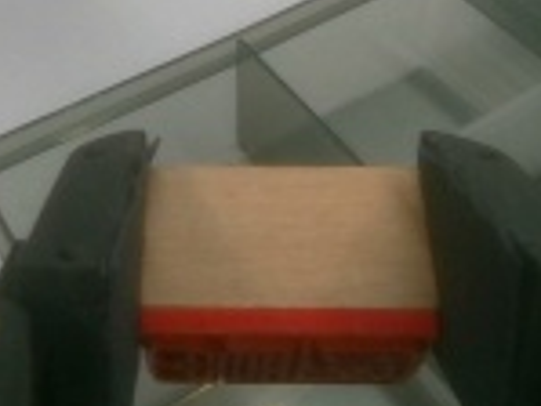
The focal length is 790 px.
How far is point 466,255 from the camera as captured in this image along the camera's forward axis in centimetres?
7.9

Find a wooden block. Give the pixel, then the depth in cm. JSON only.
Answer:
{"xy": [292, 244], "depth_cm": 8.5}

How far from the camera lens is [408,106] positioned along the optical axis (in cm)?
21.8

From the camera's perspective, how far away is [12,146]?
154mm

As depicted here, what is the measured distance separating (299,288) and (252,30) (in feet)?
0.340

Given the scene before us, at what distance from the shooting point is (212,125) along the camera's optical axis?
0.188 metres

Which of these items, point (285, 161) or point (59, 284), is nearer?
point (59, 284)

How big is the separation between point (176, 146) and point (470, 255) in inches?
4.62

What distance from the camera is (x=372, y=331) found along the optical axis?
0.081m

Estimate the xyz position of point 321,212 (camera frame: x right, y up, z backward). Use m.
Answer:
(0.005, -0.001, -0.086)

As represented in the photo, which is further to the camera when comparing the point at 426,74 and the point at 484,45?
the point at 426,74

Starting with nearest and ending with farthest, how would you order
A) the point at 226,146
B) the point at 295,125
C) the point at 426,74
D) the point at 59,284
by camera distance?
the point at 59,284
the point at 295,125
the point at 226,146
the point at 426,74

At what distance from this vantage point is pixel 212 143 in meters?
0.194

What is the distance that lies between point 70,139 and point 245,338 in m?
0.094

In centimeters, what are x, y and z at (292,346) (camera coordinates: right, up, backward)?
(0.2, -1.4, -8.2)

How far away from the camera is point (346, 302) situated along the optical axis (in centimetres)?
8.2

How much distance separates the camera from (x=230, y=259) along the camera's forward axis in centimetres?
8.5
